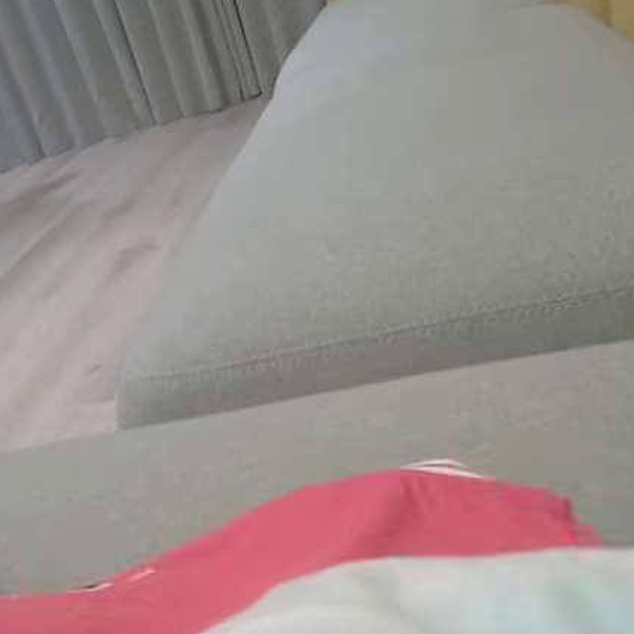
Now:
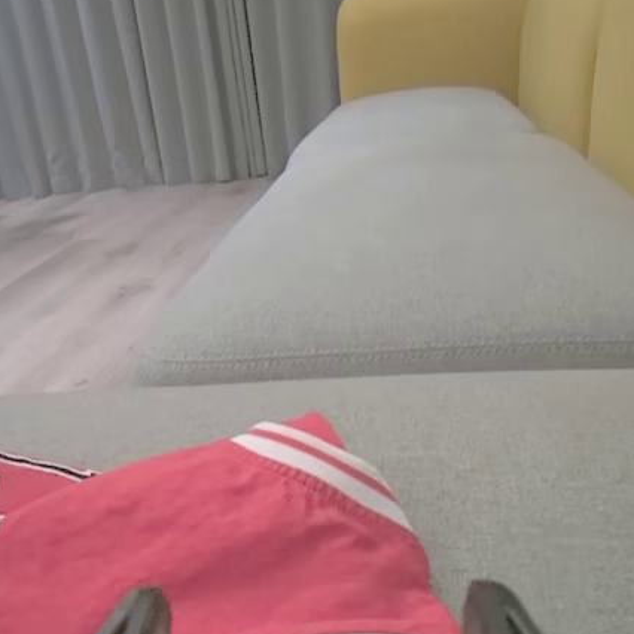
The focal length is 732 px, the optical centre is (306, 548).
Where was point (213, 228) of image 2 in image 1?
[211, 167]
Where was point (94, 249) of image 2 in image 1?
[92, 212]
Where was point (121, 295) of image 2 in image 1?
[125, 261]
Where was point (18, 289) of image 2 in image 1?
[22, 271]
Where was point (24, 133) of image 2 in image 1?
[5, 97]
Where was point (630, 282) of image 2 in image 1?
out of view
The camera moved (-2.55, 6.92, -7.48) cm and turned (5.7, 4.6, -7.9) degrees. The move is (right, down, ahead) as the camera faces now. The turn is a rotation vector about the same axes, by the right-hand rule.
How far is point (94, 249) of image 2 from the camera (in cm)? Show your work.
Same point in image 1: (92, 212)
Lens distortion: small
Corrected for the turn = (92, 212) rotated by (-5.7, -4.6, 7.9) degrees = (80, 260)
Parallax in x = 80 - 94 = -14 px
Pixels from centre = 80 - 306 = -226 px
Depth = (focal length * move right - pixels from centre * move ahead) / parallax = (732 * (-2.55) - (-226) * (-7.48)) / (-14) = (-1866.6 - 1690.48) / (-14) = -3557.08 / (-14) = 254.1 cm
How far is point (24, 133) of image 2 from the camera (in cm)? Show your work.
Same point in image 1: (5, 97)
Lens distortion: too large to triangulate
Estimated depth: about 353.8 cm
